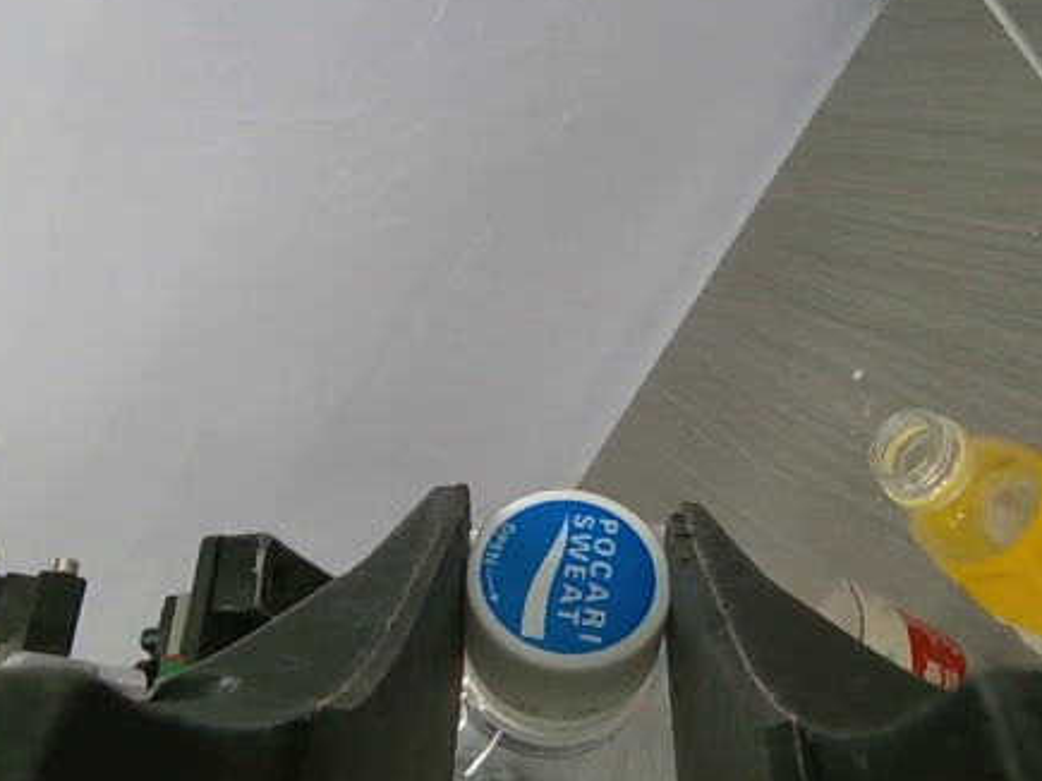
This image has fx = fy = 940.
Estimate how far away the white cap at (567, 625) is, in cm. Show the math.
Actual span ≈ 3.2 cm
Edges: (567, 492), (567, 722)
Span in the image = 722 − 492 = 230 px
Distance = focal length × actual span ÷ span in the image = 940 × 3.2 ÷ 230 = 13.1 cm
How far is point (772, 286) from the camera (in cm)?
73.5
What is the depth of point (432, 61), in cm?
72.6
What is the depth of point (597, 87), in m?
0.785
